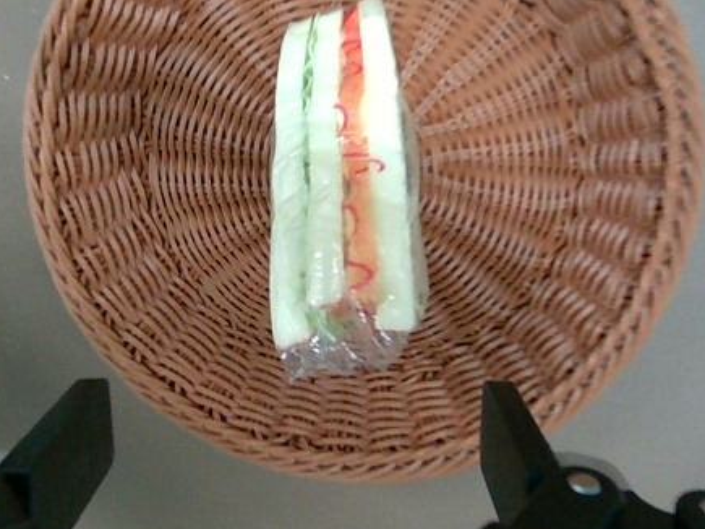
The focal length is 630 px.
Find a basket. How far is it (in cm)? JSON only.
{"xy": [135, 34], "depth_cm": 29.3}
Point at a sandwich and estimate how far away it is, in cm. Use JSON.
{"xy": [344, 198], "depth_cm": 22.1}
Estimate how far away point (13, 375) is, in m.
0.371
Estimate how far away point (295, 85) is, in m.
0.256
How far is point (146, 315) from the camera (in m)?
0.314
